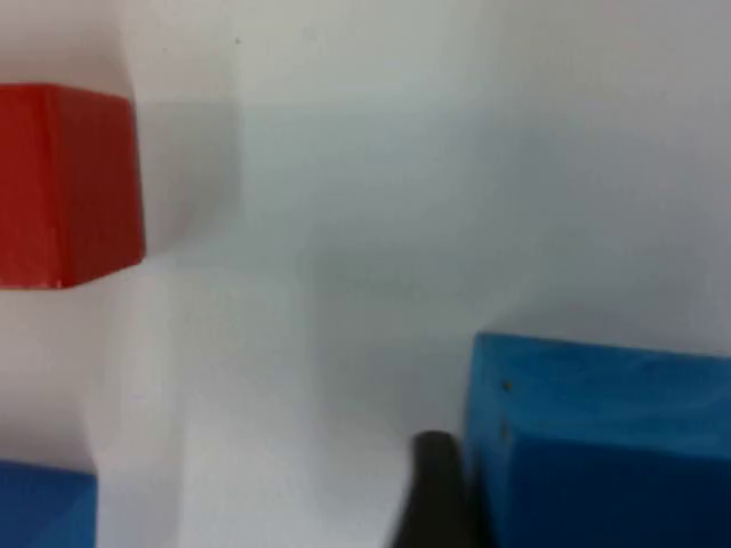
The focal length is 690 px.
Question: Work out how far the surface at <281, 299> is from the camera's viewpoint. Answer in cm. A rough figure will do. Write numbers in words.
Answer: Fifteen centimetres.

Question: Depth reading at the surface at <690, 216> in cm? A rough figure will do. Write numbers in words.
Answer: Fourteen centimetres.

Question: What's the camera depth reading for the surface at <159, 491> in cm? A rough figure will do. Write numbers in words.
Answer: Sixteen centimetres.

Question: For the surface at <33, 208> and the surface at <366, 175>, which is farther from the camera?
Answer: The surface at <366, 175>.

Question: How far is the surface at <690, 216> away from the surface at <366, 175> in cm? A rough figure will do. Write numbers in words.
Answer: Seven centimetres.

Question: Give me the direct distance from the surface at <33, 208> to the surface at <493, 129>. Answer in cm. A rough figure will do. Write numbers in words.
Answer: Nine centimetres.

